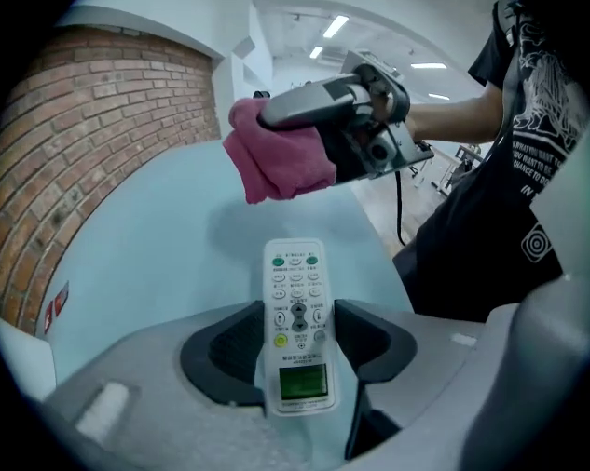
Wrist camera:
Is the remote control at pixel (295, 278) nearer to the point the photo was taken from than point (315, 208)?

yes

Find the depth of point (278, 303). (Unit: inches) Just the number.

3.5

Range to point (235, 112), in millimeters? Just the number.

92

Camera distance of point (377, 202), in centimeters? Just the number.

151.0

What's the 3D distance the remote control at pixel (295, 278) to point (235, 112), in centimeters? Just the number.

14.7

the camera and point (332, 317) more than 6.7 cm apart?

yes

